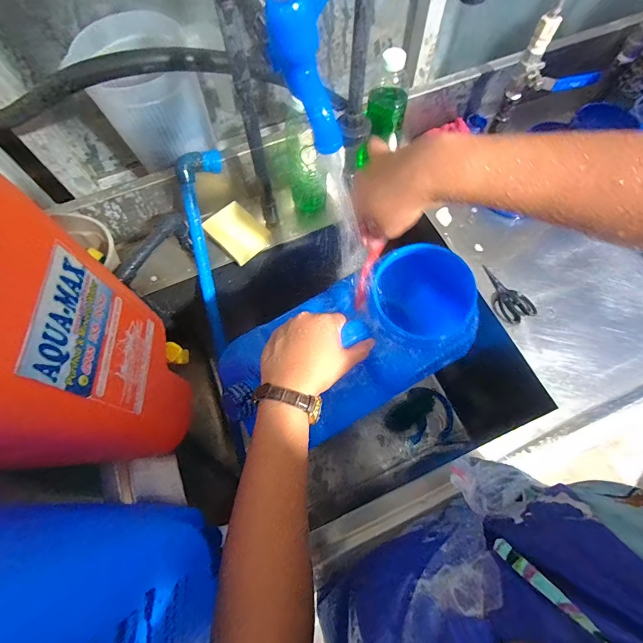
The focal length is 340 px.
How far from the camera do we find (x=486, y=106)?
66.5 centimetres

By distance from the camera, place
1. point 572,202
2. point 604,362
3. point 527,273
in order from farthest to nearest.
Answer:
point 527,273 → point 604,362 → point 572,202

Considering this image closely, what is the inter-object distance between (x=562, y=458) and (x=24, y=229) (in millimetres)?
1516

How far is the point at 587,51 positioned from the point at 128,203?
879 millimetres

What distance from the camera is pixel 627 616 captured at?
0.170 meters

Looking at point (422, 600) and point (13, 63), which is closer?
point (422, 600)

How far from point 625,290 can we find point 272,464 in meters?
0.613

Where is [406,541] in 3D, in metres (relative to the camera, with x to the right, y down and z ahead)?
(0.079, 0.204, 0.319)

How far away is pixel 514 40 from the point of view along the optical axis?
2.128ft

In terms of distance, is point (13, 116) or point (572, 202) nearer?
point (572, 202)

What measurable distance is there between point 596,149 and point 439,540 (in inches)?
12.36

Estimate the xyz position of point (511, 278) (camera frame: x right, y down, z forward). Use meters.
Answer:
(0.315, -0.071, 0.568)

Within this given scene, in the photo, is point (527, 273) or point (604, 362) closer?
point (604, 362)

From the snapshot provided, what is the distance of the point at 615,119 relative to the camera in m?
0.663

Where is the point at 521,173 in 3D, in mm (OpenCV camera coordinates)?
(146, -108, 251)

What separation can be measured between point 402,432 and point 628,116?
781 millimetres

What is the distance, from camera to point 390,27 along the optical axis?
61.2 centimetres

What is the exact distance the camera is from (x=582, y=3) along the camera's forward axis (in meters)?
0.662

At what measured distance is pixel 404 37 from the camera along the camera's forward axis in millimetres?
628

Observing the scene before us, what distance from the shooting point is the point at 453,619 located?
8.09 inches

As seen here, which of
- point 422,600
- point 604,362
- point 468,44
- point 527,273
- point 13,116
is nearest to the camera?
point 422,600

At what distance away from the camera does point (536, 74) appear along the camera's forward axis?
1.755 feet

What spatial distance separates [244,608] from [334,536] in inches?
14.54
